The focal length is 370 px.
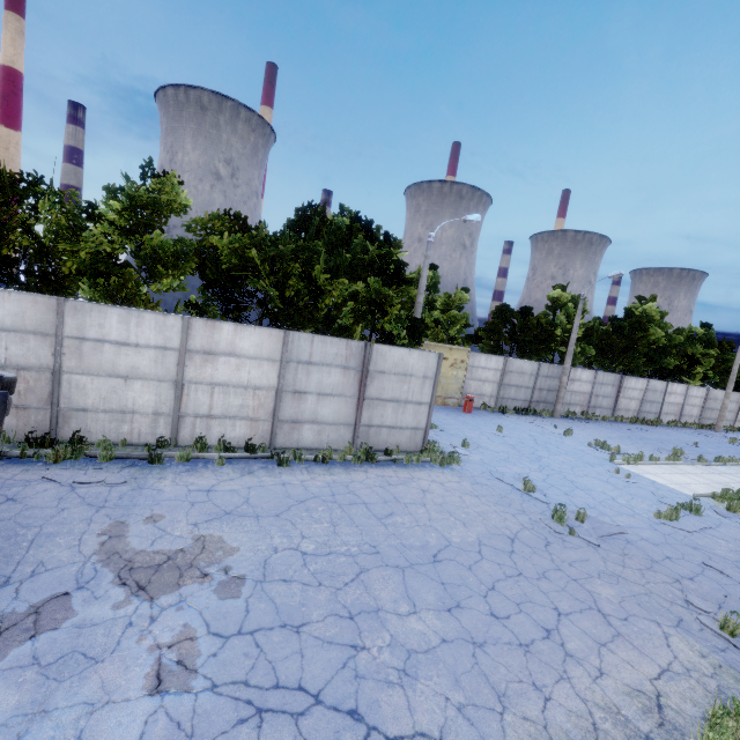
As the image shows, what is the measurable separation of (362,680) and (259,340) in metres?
8.55

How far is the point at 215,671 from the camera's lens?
4.36 meters

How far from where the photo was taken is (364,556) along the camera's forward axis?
6984 mm

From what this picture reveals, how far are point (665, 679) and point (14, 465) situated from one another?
41.5ft

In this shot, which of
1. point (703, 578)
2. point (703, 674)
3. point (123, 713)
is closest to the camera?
point (123, 713)

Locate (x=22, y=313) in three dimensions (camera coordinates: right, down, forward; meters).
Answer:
(-8.33, -1.34, 8.87)

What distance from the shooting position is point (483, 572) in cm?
709

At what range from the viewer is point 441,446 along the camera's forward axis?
14.9 m

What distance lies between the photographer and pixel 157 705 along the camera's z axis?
389 centimetres

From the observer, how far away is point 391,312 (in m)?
14.5

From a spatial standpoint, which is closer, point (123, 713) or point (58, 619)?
point (123, 713)

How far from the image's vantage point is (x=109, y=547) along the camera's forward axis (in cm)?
612

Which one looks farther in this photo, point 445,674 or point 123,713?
point 445,674

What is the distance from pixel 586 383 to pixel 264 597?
29468 mm

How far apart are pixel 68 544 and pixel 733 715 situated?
31.6ft

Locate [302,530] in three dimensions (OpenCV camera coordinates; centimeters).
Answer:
(-137, 325, 752)

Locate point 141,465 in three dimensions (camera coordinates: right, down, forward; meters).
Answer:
(-5.65, 2.36, 9.15)

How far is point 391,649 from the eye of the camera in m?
5.05

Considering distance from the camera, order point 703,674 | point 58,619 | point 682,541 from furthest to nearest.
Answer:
point 682,541, point 703,674, point 58,619

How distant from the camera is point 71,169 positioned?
244 ft

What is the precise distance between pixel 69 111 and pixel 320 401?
325ft

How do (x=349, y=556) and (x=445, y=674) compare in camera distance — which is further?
(x=349, y=556)

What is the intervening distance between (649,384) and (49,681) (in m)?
38.6
